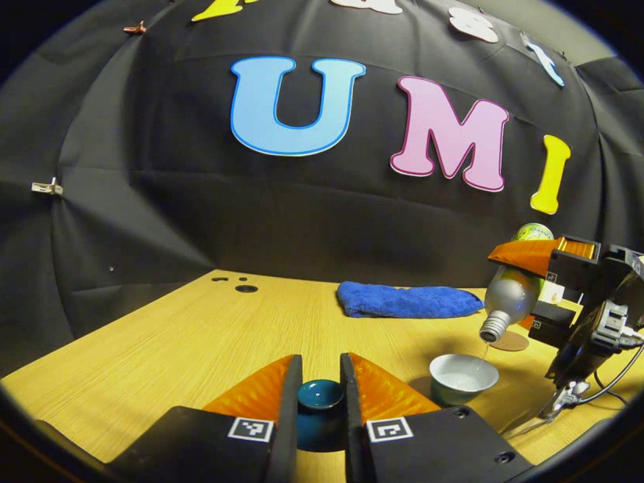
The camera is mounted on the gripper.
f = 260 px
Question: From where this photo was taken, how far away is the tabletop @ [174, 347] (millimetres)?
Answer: 265 mm

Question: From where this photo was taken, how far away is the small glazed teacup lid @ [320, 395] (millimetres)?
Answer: 101 mm

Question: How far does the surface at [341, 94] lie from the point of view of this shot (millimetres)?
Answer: 522 mm

